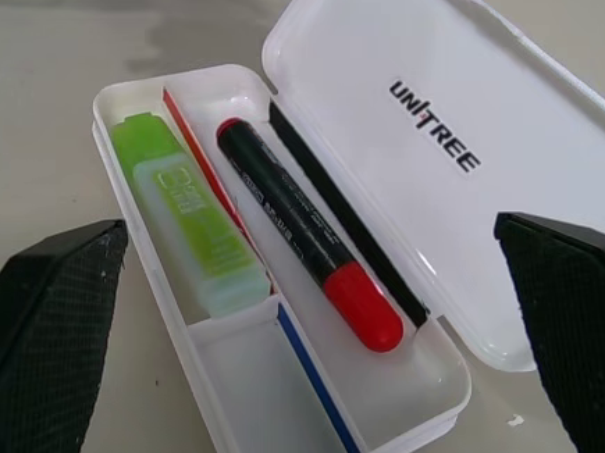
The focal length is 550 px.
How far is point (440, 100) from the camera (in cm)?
21.9
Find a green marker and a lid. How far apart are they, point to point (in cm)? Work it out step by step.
Green marker: at (214, 267), depth ≈ 20.2 cm
Lid: at (437, 116), depth ≈ 22.0 cm
Offset in the image plane ≈ 10.6 cm
Depth offset = 22.0 - 20.2 = 1.8 cm
Total distance = √(offset in the image plane² + depth offset²) = √(10.6² + 1.8²) = 10.8 cm
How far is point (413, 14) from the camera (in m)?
0.23
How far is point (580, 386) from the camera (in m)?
0.07
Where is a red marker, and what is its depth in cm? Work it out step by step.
Location: (308, 232)
Edges: (293, 247), (326, 222)
Size in pixels = √((326 - 293)² + (247 - 222)²) = 41 px
Actual size ≈ 1.7 cm
Depth = focal length × actual size / size in pixels = 550 × 1.7 / 41 = 22.8 cm
